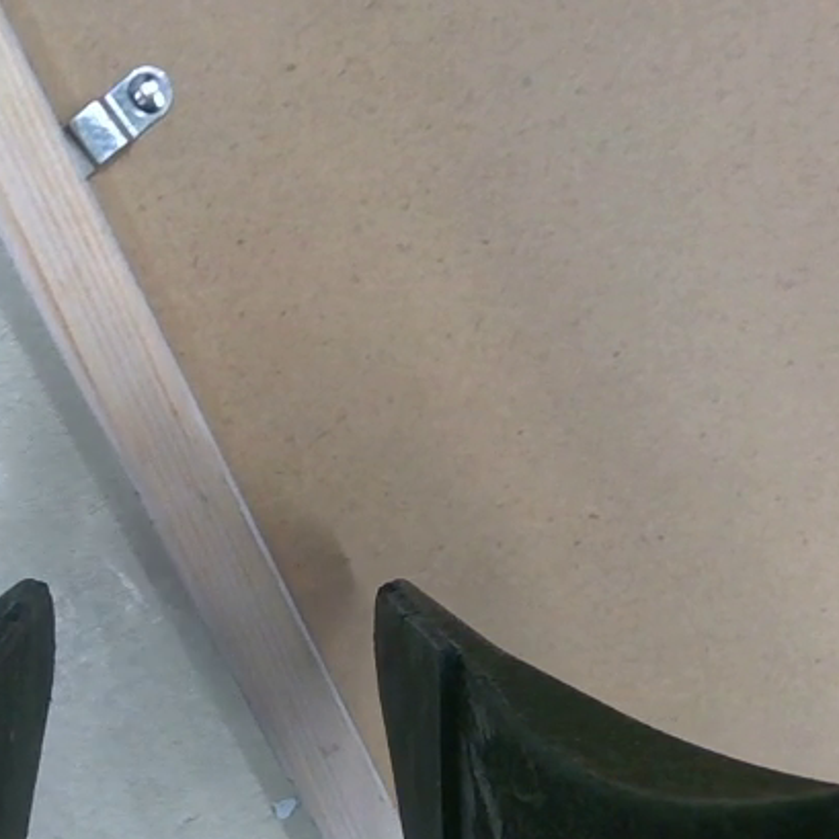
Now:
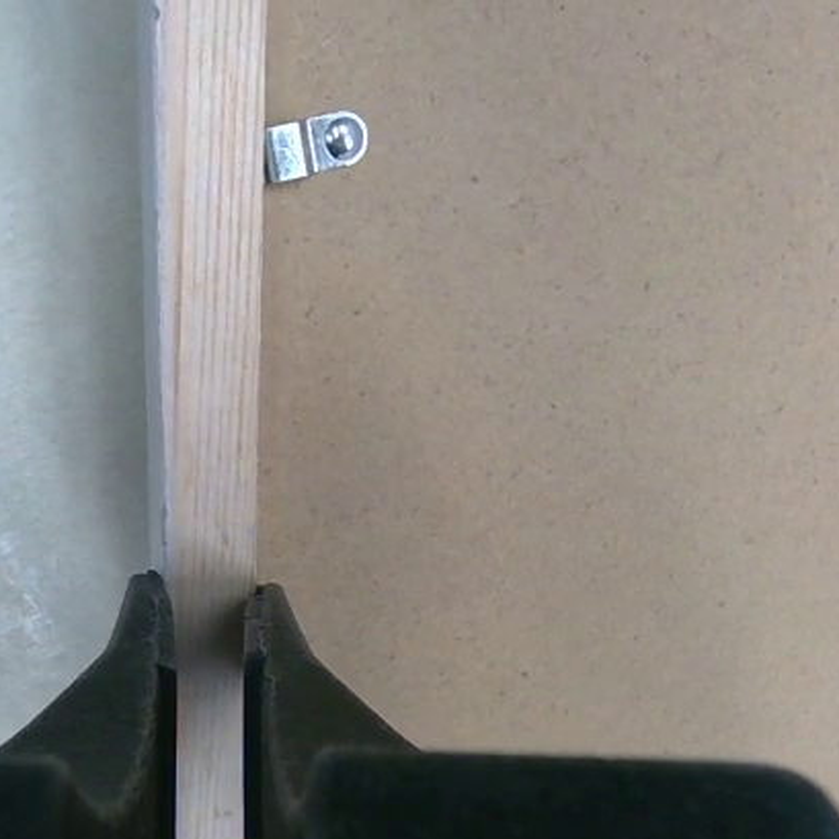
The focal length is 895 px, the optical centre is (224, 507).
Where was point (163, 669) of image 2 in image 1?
on the gripper
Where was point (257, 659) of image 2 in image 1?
on the gripper
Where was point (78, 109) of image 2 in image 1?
out of view
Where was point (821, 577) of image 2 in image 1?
out of view
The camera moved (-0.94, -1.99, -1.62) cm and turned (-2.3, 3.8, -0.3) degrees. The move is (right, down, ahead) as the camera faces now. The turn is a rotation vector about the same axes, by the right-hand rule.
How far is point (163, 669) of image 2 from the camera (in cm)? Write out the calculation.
Same point in image 1: it moves with the camera, so can't triangulate
Depth by eye ≈ 10.2 cm
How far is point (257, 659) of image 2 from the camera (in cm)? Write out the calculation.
Same point in image 1: it moves with the camera, so can't triangulate
Depth by eye ≈ 10.5 cm
